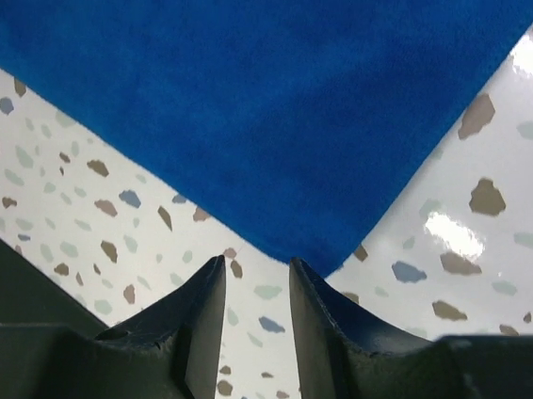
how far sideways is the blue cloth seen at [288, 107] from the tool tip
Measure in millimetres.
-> Right: 16 millimetres.
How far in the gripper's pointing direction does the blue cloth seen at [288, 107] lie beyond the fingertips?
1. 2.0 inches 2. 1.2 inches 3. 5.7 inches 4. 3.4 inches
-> 4. 3.4 inches
